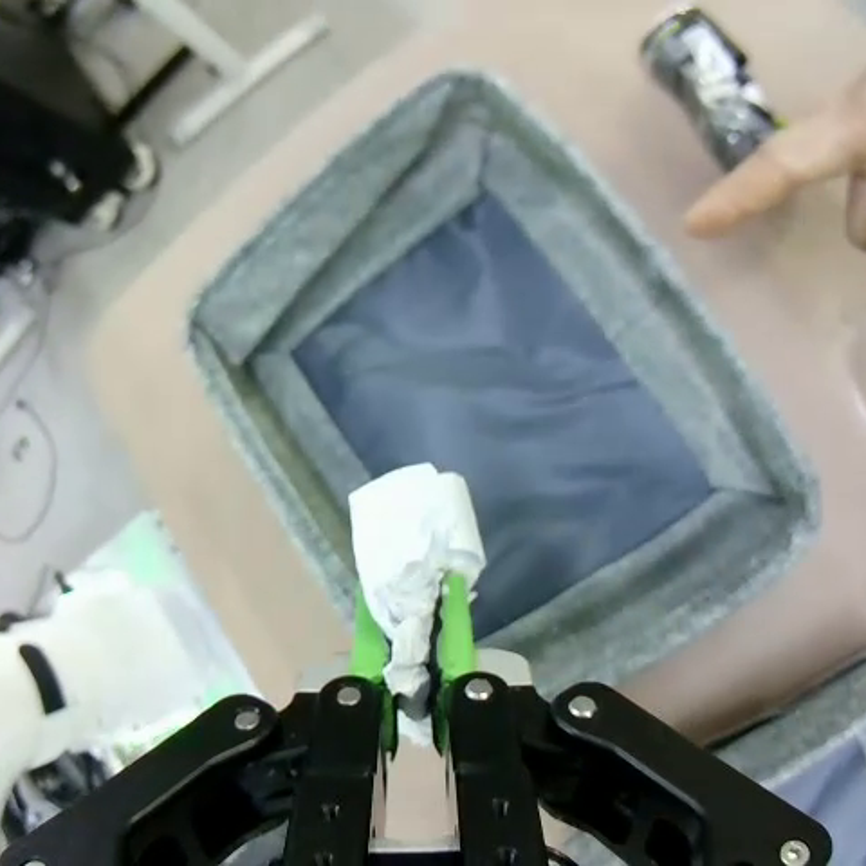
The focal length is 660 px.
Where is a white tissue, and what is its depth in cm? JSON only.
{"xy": [412, 518], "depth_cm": 14.3}
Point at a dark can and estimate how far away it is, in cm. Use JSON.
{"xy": [693, 58], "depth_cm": 28.3}
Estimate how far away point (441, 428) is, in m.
0.373
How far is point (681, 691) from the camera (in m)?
0.321
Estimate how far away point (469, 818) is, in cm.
7.8
